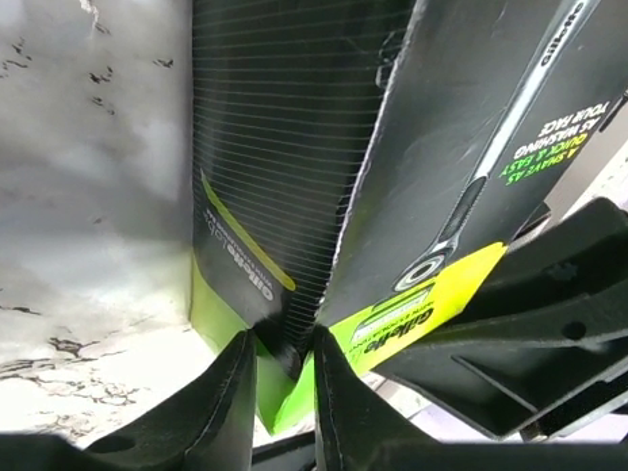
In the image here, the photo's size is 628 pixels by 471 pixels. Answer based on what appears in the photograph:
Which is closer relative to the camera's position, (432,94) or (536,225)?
(432,94)

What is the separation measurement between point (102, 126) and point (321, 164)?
49 mm

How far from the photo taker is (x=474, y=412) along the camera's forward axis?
0.757 ft

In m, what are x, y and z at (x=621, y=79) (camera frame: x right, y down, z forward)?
(0.079, -0.040, 0.138)

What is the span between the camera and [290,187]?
10.8 cm

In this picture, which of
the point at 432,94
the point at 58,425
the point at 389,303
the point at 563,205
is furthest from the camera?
the point at 563,205

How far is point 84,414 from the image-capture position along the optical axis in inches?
7.43

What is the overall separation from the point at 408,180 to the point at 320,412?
4.9 cm

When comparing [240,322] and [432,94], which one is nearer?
[432,94]

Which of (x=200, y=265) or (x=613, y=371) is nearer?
(x=200, y=265)

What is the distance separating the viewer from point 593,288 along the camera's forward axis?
22.0 centimetres

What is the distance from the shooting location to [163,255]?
6.12 inches

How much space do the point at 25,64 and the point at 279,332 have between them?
8.2 cm

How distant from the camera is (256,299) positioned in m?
0.140

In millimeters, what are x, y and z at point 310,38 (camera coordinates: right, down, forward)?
(-1, -31, 87)

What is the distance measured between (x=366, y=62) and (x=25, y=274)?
0.312ft

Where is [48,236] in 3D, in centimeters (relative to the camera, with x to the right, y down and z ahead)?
(-6.2, 0.0, 12.2)

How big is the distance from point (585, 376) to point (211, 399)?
0.177m

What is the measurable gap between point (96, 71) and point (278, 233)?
49 mm

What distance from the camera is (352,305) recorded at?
13.5 cm

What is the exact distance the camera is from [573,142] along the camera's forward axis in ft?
0.500

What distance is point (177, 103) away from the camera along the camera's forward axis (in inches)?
4.81

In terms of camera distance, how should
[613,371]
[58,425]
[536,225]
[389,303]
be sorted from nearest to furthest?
[389,303] → [58,425] → [613,371] → [536,225]
